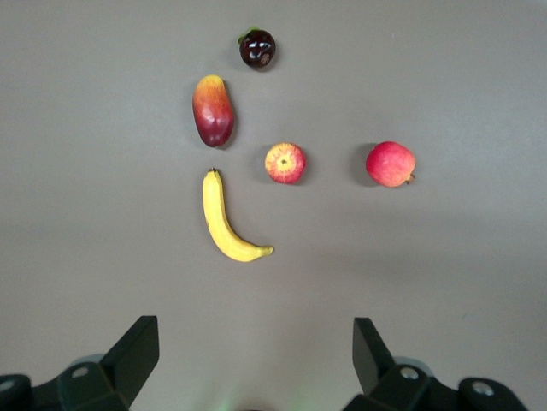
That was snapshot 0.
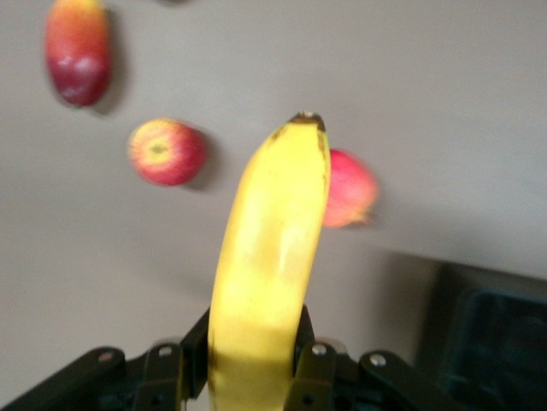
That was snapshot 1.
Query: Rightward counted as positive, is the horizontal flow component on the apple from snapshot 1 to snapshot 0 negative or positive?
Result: Positive.
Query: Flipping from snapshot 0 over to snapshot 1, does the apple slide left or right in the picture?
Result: Left.
